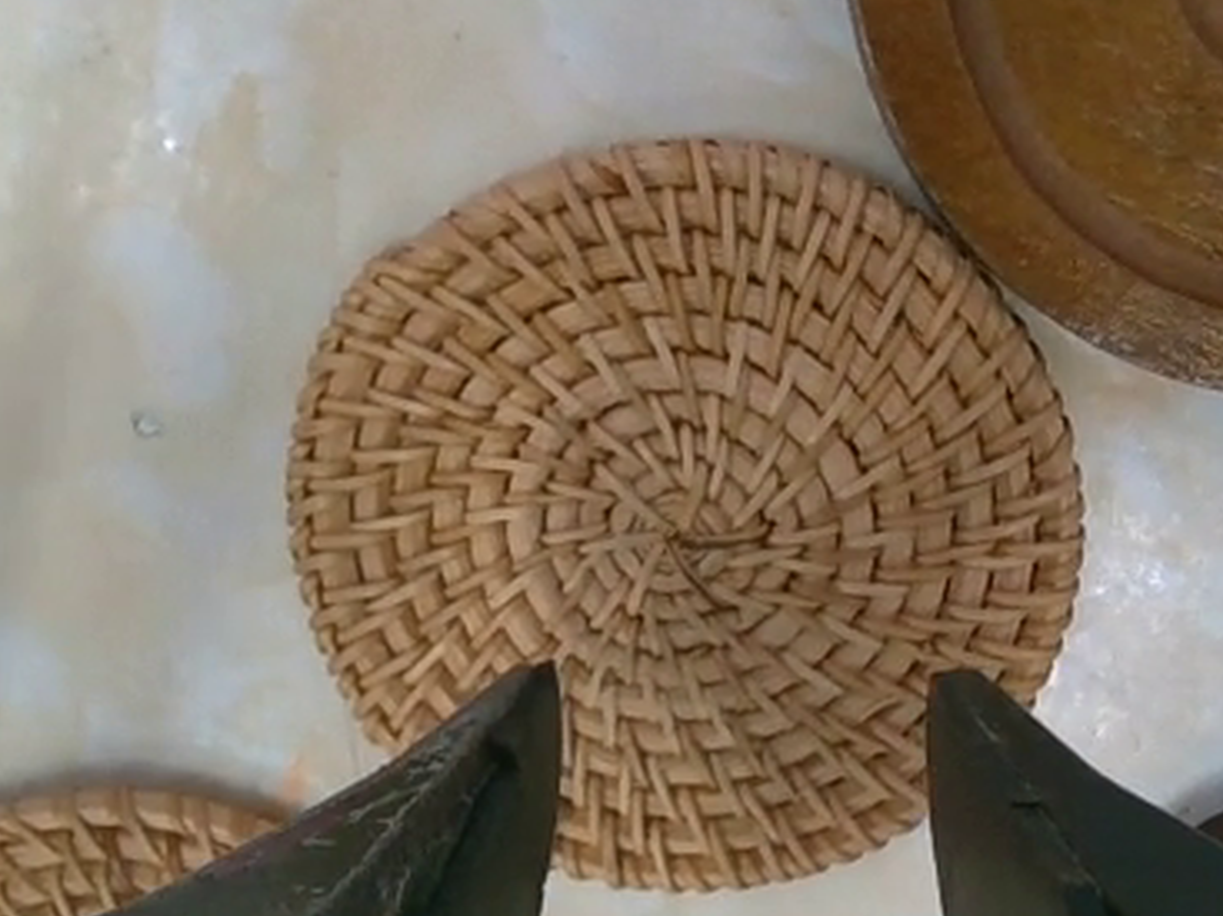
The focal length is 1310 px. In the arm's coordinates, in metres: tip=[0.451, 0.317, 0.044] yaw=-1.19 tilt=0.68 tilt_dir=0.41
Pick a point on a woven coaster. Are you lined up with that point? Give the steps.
Woven coaster: pixel (684, 421)
Where the gripper would land if it went straight down: (749, 631)
Gap right in the image ~ -0.008 m
Gap up in the image ~ 0.026 m
Image right, in the arm's axes = (cos(yaw), sin(yaw)) = (cos(-1.19), sin(-1.19)) = (0.372, -0.928)
Image up, in the arm's axes = (-sin(yaw), cos(yaw)) = (0.928, 0.372)
Move = gap right * image right + gap up * image up = -0.008 * (0.372, -0.928) + 0.026 * (0.928, 0.372) = (0.021, 0.017) m
Goal = tip + move = (0.451, 0.317) + (0.021, 0.017) = (0.472, 0.334) m
Distance to move = sqrt(0.021**2 + 0.017**2) = 0.027 m
Lined up (within 0.02 m)? 0.027 >= 0.02, so no
